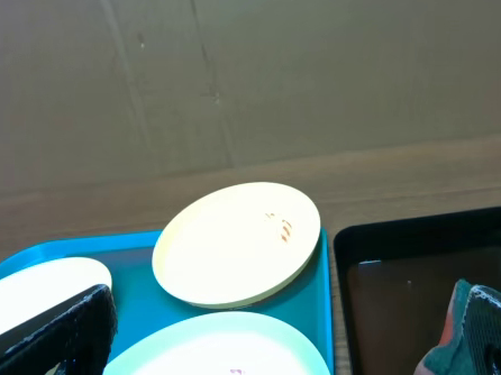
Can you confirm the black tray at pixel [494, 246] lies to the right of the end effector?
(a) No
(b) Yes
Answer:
b
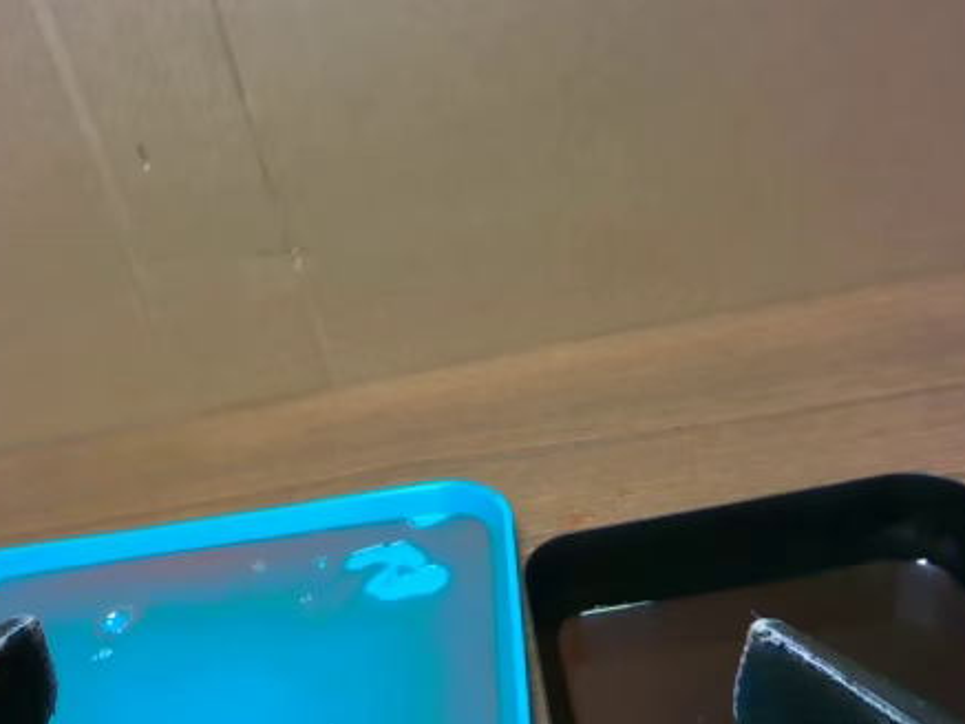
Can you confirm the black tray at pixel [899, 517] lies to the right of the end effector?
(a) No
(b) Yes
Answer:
b
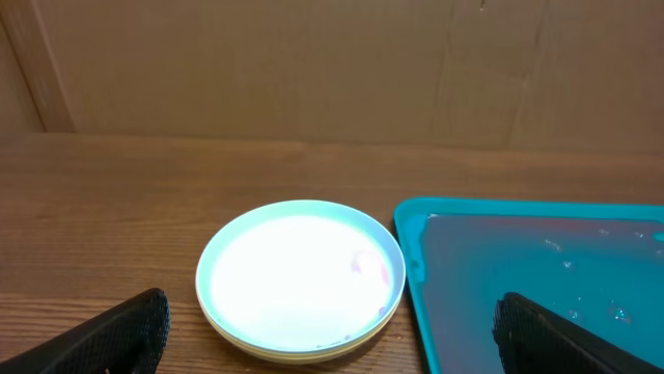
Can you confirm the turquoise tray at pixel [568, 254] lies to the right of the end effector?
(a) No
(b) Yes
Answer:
b
